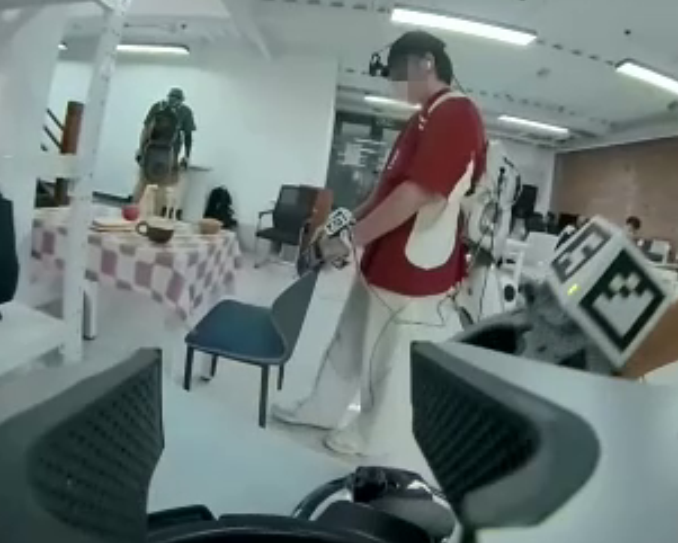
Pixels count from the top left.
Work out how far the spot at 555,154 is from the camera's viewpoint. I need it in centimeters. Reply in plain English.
The spot at 555,154 appears at a camera distance of 474.9 centimeters.
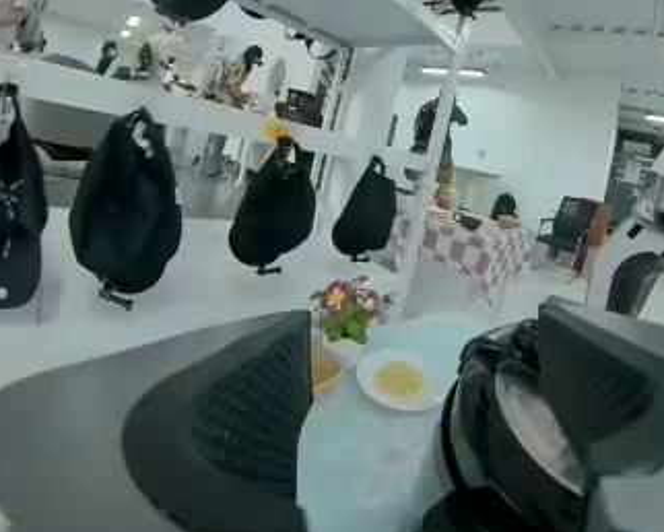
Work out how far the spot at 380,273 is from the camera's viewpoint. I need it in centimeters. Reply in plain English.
The spot at 380,273 appears at a camera distance of 108.8 centimeters.
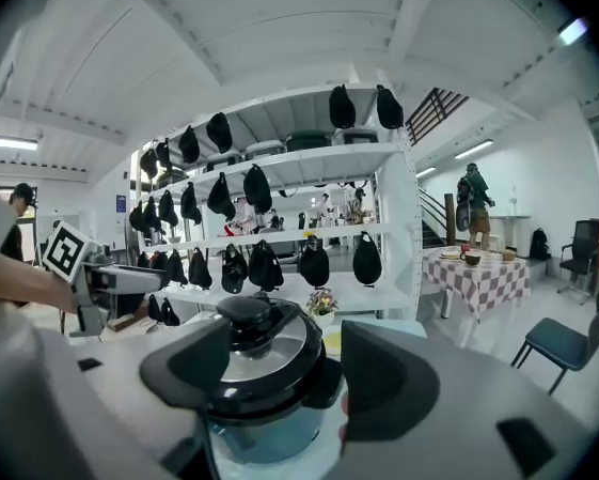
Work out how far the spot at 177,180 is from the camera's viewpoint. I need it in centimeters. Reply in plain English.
The spot at 177,180 appears at a camera distance of 113.3 centimeters.
